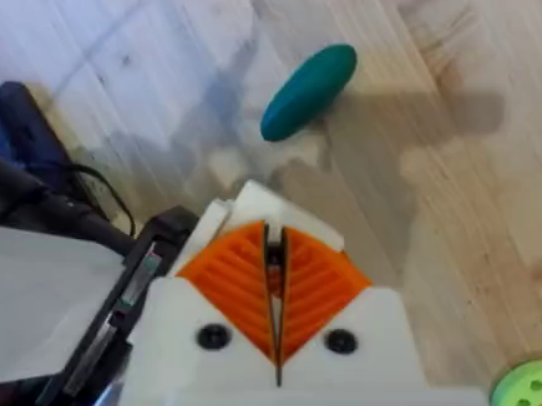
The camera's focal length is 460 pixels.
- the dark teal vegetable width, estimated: 32 mm
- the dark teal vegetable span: 89 mm
